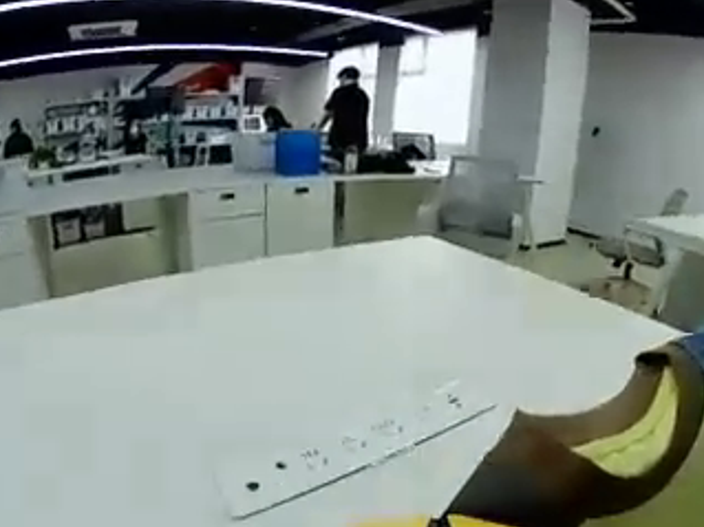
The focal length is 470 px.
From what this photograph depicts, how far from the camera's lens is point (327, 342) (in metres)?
0.597

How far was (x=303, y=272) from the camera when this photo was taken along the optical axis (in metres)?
0.870

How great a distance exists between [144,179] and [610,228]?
4432 mm

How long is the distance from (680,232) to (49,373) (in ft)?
7.440

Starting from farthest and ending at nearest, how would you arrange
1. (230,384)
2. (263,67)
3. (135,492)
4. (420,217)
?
1. (263,67)
2. (420,217)
3. (230,384)
4. (135,492)

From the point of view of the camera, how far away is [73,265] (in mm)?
3433

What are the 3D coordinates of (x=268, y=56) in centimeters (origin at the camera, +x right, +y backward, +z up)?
(-134.5, -643.7, 310.2)

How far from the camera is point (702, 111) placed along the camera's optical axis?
3504mm

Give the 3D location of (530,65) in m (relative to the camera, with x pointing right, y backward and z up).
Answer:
(1.565, -3.833, 1.900)

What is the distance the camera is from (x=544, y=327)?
25.86 inches

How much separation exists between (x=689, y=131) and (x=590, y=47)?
1519mm

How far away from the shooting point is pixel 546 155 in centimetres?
395.0

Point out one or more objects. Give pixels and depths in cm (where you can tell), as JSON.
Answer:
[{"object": "garment", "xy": [700, 521]}, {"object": "white power strip", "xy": [352, 446], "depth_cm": 39.4}]

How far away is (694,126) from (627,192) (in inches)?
41.68

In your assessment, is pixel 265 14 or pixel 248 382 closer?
pixel 248 382

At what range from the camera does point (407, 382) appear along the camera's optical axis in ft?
1.658

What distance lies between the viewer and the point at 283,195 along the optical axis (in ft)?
7.645

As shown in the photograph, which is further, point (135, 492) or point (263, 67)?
point (263, 67)
